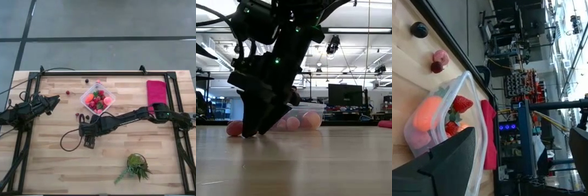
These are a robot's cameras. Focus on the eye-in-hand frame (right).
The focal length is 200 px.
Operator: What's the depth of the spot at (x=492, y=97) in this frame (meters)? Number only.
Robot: 0.81
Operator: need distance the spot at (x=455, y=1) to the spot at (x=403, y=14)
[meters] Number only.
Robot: 3.03
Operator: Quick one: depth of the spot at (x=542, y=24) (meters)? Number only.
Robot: 4.02
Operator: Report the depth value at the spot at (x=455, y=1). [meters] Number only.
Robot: 3.00
